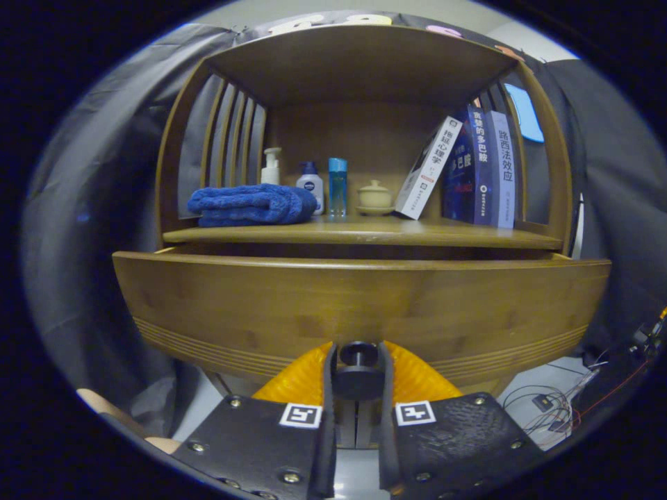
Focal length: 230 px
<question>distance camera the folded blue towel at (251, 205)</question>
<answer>278 mm.</answer>
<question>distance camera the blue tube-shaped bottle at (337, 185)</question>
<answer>452 mm.</answer>
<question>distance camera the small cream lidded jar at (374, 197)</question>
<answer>426 mm.</answer>
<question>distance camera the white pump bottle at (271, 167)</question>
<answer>471 mm.</answer>
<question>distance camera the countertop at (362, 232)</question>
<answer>212 mm.</answer>
